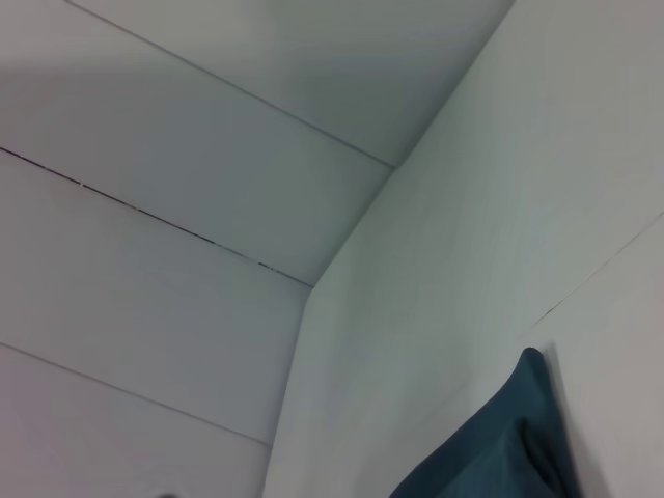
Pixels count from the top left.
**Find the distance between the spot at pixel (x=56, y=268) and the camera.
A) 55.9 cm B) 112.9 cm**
B)

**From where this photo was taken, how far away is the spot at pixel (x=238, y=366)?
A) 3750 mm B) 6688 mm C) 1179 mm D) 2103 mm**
C)

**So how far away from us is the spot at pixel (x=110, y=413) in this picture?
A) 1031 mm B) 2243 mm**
A)

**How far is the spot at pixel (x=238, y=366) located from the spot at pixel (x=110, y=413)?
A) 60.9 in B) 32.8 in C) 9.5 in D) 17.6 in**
C)

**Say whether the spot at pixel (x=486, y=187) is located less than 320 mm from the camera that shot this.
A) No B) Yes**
A)

